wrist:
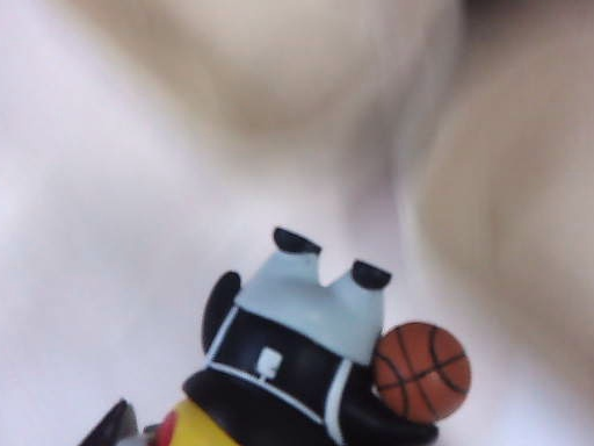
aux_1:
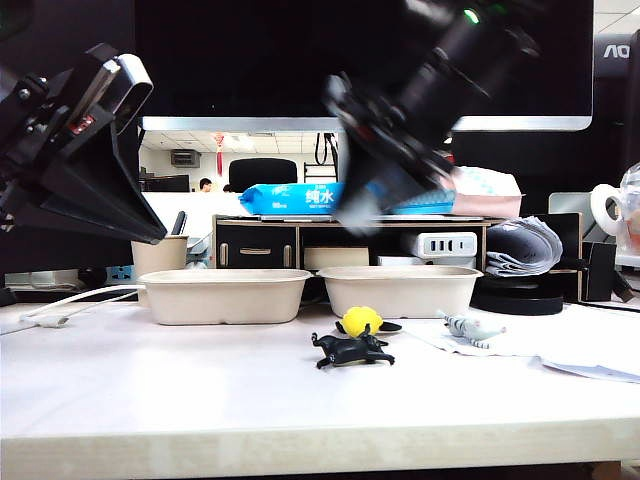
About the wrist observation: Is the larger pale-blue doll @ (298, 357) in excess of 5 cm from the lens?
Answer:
Yep
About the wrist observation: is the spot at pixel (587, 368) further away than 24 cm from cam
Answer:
Nope
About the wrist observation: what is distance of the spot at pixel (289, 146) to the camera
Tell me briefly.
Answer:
23.6 cm or so.
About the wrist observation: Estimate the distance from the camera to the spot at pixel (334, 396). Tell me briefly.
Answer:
10.1 cm or so.
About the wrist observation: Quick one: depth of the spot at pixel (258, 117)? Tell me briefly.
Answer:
The depth is 24.1 cm.
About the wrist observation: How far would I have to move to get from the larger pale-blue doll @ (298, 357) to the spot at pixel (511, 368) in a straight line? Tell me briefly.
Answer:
roughly 13.1 cm
